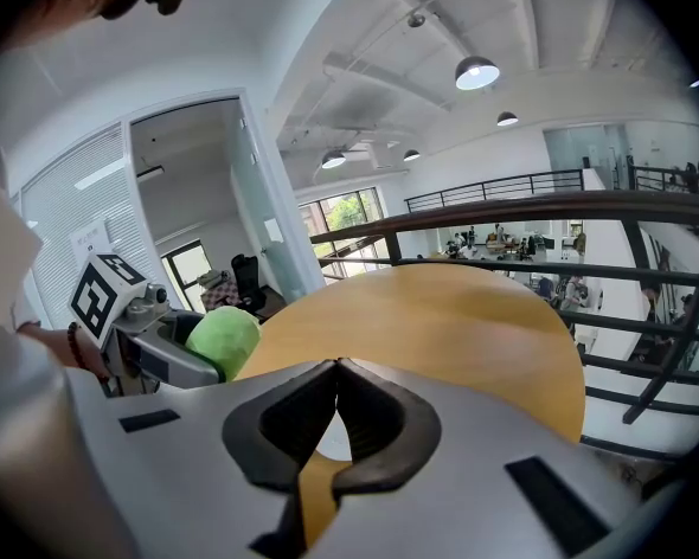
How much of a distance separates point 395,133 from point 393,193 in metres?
2.204

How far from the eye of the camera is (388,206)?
20.570 ft

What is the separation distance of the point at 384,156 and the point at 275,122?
3.444 meters

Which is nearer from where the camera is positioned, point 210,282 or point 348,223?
point 210,282

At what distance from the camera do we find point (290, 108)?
1151 mm

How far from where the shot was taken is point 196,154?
2260 millimetres

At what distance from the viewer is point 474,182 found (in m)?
4.704

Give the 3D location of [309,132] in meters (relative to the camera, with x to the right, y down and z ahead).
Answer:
(-0.937, -3.586, 3.485)

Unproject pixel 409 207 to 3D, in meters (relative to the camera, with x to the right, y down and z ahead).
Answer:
(2.508, -2.949, 6.904)

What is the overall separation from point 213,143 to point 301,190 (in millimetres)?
2336

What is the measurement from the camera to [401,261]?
95.6 centimetres

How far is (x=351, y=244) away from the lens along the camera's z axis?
5.495 metres

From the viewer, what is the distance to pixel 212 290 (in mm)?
2277

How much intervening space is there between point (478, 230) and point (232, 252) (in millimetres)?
7066

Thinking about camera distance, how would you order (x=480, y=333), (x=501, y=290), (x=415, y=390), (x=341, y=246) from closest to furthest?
(x=415, y=390) < (x=480, y=333) < (x=501, y=290) < (x=341, y=246)

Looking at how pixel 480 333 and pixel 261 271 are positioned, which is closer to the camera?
pixel 480 333

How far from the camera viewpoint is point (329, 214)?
17.372 ft

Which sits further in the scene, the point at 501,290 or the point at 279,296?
the point at 279,296

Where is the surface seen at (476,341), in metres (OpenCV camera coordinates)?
(0.278, 0.138, 0.339)

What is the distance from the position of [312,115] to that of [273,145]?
3.135 metres

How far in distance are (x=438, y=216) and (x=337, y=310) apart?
0.566 metres

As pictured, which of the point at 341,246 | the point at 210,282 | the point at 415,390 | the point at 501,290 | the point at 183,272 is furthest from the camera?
the point at 341,246

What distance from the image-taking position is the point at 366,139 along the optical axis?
11.595ft
